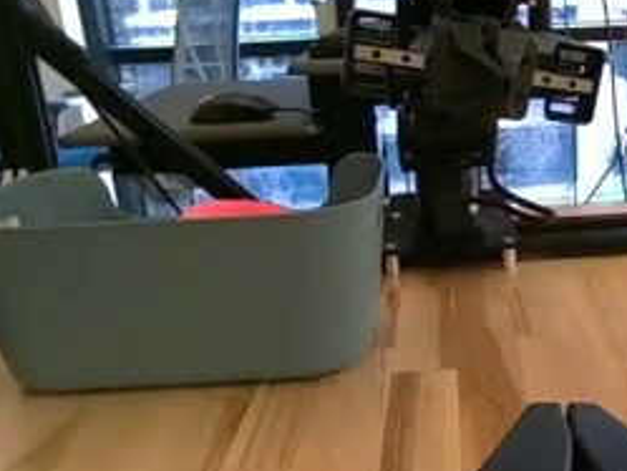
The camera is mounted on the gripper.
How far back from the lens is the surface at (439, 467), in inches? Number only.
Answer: 17.1
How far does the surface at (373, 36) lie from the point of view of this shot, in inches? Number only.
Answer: 22.5
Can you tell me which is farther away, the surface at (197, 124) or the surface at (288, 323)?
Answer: surface at (197, 124)
